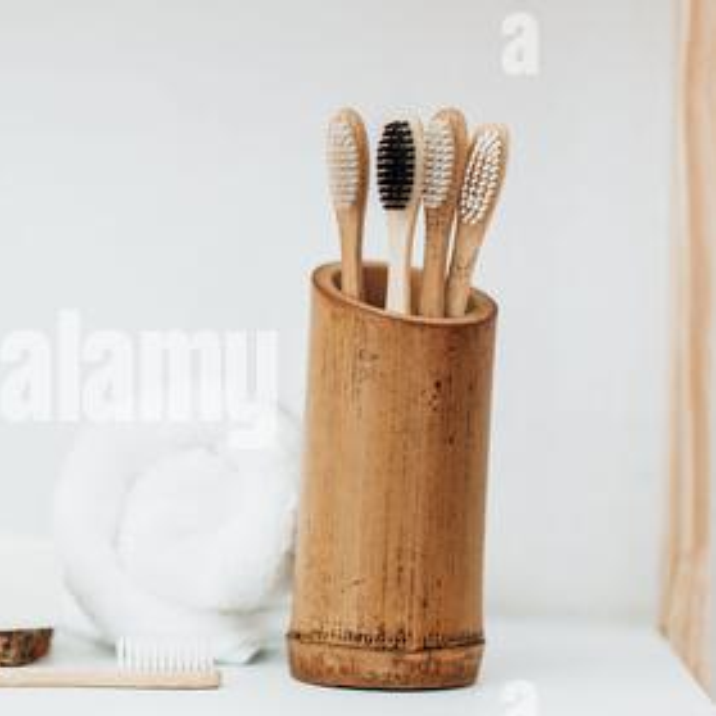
[request] how long is the wooden toothbrush holder seen at (391, 491)
[centimeters] Leave out the unit.
[reply] 13.7
[request] Set the gripper width for the toothbrush with black bristle seen at (401, 201): how wide is it? [centimeters] Leave out the unit.
[reply] 1.3
[request] Camera distance of the toothbrush with black bristle seen at (401, 201)? [centimeters] Leave out the unit.
[reply] 101.2
[request] How wide does the hand have to open to take the white rolled towel seen at (180, 532)? [centimeters] Leave out the unit.
[reply] 8.6
